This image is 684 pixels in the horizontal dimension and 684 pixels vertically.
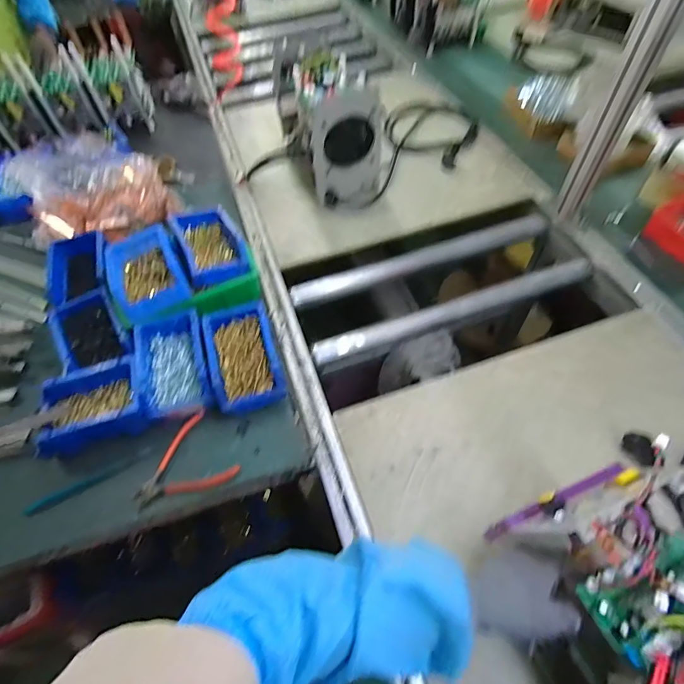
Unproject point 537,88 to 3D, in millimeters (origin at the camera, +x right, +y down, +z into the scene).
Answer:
(528, -685, 1103)

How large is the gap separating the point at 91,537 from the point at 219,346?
0.316 m

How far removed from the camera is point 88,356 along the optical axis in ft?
2.205

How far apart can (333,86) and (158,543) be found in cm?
104.3

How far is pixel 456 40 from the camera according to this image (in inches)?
54.58

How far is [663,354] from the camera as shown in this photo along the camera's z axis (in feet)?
2.225

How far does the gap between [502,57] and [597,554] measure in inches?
61.43

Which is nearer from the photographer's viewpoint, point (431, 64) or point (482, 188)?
point (482, 188)

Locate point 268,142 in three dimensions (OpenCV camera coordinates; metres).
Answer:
(-0.194, -0.527, 1.077)

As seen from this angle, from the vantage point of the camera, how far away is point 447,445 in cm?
62.0

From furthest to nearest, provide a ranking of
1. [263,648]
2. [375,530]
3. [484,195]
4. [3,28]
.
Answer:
[3,28], [484,195], [375,530], [263,648]

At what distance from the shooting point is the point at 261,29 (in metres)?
1.583

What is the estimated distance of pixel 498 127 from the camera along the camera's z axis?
42.34 inches

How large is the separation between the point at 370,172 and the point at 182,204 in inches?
16.84

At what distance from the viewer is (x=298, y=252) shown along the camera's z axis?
0.883 m

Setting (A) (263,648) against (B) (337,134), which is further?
(B) (337,134)

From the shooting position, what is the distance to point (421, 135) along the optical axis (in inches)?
41.91

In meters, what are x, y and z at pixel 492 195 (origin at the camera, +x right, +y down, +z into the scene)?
(0.349, -0.339, 0.946)

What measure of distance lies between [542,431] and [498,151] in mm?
757

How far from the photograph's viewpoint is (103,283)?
727 mm

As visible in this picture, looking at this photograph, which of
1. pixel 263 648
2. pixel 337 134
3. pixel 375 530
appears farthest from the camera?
pixel 337 134

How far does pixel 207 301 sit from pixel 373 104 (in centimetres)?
50.6

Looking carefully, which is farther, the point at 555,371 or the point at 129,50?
the point at 129,50
